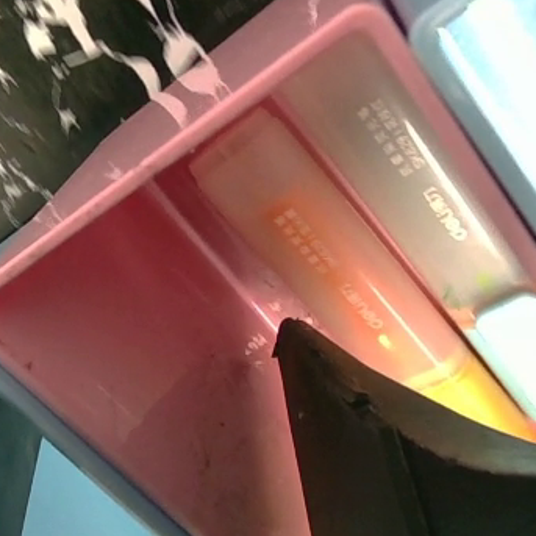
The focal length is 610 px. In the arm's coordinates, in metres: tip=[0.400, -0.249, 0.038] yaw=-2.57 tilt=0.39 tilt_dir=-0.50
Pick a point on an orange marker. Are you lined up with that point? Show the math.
Orange marker: at (427, 377)
Going straight down, the gripper lands at: (171, 327)
Offset right in the image ≈ 0.065 m
Offset up in the image ≈ -0.015 m
Image right, in the arm's axes = (cos(yaw), sin(yaw)) = (cos(-2.57), sin(-2.57)) = (-0.841, -0.541)
Image up, in the arm's axes = (-sin(yaw), cos(yaw)) = (0.541, -0.841)
Move = offset right * image right + offset up * image up = 0.065 * (-0.841, -0.541) + (-0.015) * (0.541, -0.841) = (-0.063, -0.023) m
New position = tip + move = (0.400, -0.249) + (-0.063, -0.023) = (0.337, -0.272) m
Distance to move = sqrt((-0.063)^2 + (-0.023)^2) = 0.067 m
Lined up (within 0.02 m)? 0.067 >= 0.02, so no
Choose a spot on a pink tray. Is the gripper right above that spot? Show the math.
Pink tray: at (130, 336)
Going straight down, the gripper lands at: (171, 327)
Offset right in the image ≈ -0.003 m
Offset up in the image ≈ 0.014 m
Image right, in the arm's axes = (cos(yaw), sin(yaw)) = (cos(-2.57), sin(-2.57)) = (-0.841, -0.541)
Image up, in the arm's axes = (-sin(yaw), cos(yaw)) = (0.541, -0.841)
Move = offset right * image right + offset up * image up = -0.003 * (-0.841, -0.541) + 0.014 * (0.541, -0.841) = (0.010, -0.010) m
New position = tip + move = (0.400, -0.249) + (0.010, -0.010) = (0.410, -0.259) m
Distance to move = sqrt(0.010^2 + (-0.010)^2) = 0.014 m
Lined up (within 0.02 m)? 0.014 < 0.02, so yes
